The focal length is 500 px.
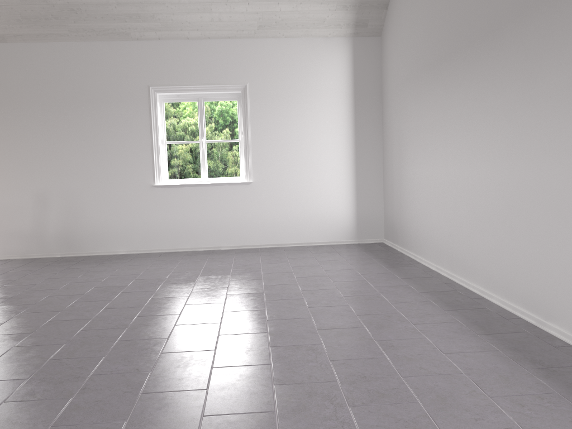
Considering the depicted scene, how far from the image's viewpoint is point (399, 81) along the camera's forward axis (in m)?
5.58

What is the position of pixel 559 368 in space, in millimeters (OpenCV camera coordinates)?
(1311, 740, 2375)

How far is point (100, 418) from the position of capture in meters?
2.04

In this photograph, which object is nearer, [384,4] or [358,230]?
[384,4]

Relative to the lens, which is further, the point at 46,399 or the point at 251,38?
the point at 251,38

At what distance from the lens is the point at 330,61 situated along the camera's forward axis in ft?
20.6

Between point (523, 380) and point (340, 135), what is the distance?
177 inches

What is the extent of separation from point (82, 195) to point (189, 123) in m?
1.61

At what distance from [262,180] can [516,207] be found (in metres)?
3.63

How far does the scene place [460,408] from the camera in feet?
6.66

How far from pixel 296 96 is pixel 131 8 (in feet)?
7.17

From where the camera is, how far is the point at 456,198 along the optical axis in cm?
417

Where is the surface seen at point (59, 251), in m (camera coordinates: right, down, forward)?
(-2.86, 0.46, 6.25)

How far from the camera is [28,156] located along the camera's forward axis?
6.12 metres

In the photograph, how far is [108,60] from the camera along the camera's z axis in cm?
608

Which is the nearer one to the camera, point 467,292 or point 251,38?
point 467,292

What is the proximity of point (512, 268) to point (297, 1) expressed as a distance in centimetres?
400

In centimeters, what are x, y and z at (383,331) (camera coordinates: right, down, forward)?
(59, 71, 300)

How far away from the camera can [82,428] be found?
6.47 feet

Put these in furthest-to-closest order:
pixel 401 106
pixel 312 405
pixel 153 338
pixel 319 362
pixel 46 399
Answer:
pixel 401 106, pixel 153 338, pixel 319 362, pixel 46 399, pixel 312 405

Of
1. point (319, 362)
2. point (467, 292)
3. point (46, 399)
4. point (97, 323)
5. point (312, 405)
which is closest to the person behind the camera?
point (312, 405)

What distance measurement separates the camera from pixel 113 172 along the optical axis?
6206 mm

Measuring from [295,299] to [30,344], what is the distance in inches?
71.3
